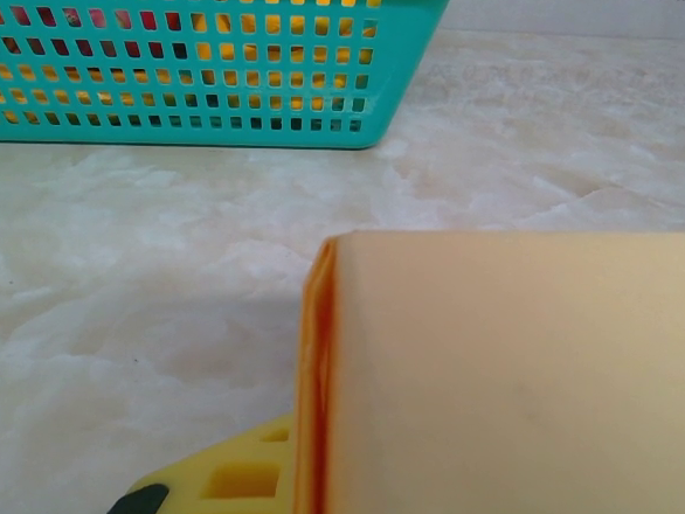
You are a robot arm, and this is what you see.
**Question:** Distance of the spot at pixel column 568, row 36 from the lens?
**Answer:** About 17.6 inches.

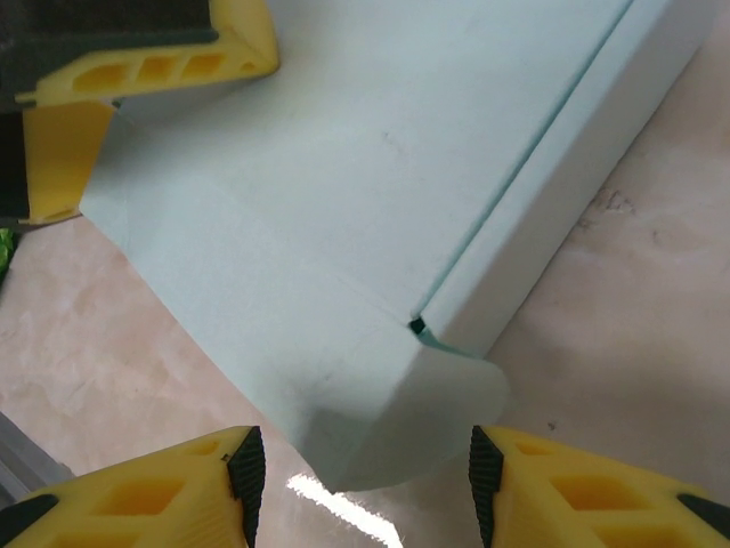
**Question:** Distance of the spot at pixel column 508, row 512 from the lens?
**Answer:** About 2.8 inches.

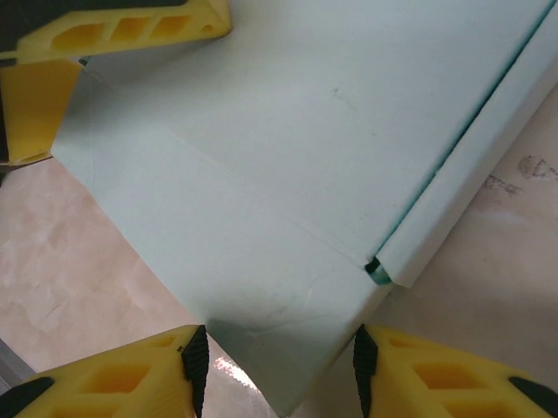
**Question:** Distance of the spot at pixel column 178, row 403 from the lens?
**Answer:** About 2.8 inches.

